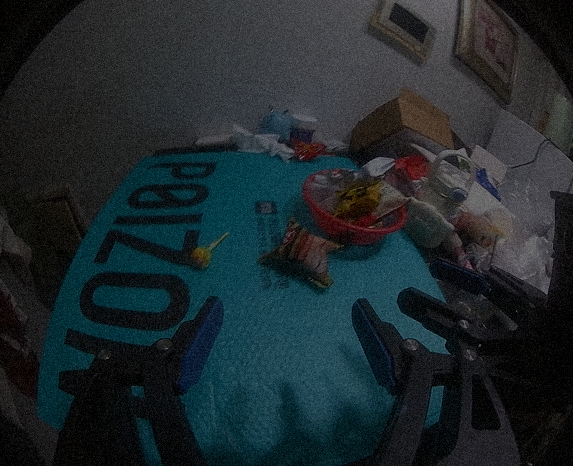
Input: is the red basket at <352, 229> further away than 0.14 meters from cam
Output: Yes.
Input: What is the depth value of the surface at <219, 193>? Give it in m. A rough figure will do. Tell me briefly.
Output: 0.39 meters from the camera.
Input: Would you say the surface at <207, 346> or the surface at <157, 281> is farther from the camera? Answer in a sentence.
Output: I'd go with the surface at <157, 281>.
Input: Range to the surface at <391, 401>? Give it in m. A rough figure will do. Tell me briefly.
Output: 0.18 meters from the camera.
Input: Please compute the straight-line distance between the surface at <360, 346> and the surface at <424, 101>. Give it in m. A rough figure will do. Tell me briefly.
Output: ~0.61 meters
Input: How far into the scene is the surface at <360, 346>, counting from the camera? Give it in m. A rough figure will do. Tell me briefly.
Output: Roughly 0.23 meters.
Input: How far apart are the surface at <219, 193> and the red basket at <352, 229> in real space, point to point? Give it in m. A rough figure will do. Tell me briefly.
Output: Roughly 0.25 meters.
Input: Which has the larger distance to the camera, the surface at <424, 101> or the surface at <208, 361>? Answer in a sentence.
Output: The surface at <424, 101> lies farther out.
